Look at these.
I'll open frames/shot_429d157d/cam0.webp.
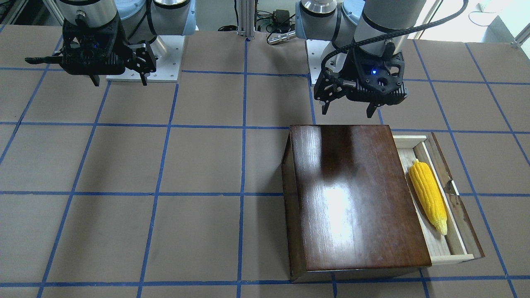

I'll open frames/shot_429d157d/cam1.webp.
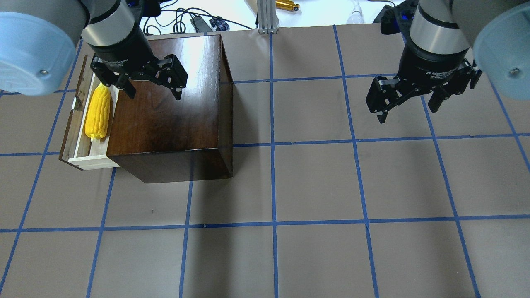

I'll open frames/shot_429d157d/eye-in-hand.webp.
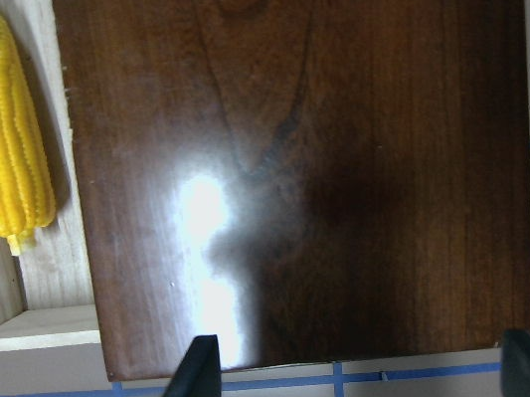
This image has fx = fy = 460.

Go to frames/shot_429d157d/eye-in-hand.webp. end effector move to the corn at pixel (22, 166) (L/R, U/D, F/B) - left 221 millimeters / up 46 millimeters / forward 164 millimeters
